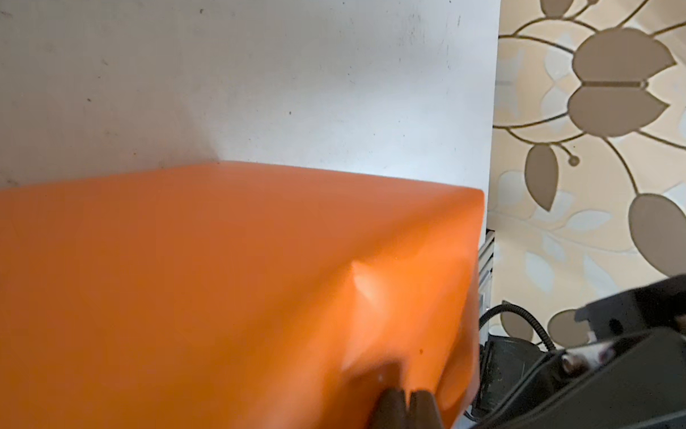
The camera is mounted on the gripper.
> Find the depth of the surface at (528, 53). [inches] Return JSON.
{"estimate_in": 22.4}
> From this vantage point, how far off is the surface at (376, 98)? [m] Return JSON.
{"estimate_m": 0.298}
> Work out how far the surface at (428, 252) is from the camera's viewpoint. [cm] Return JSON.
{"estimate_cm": 10.4}
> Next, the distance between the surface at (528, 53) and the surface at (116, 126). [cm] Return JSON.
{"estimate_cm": 60.4}
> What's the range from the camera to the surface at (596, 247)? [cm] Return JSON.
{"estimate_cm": 58.0}
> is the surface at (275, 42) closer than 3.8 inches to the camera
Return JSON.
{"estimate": false}
